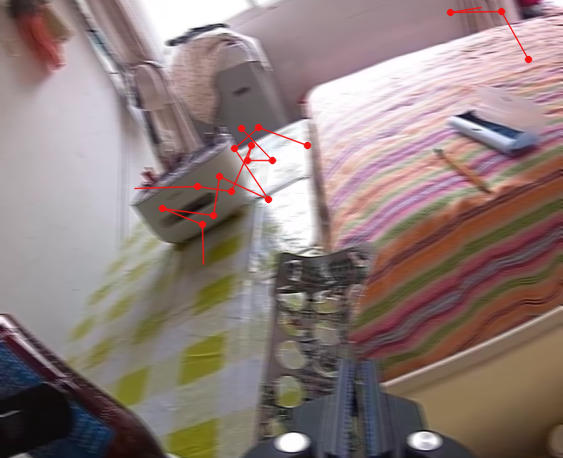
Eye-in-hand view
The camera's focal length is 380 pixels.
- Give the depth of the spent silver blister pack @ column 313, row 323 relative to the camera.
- 14.5 cm.
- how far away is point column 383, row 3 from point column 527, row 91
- 234.8 cm.
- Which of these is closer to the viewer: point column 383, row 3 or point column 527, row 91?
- Point column 527, row 91.
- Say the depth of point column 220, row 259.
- 54.7 cm.
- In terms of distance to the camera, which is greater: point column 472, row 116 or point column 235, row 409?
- Point column 472, row 116.
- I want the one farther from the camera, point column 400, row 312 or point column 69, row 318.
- Point column 69, row 318.
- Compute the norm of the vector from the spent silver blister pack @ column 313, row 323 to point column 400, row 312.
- 23.5 cm.
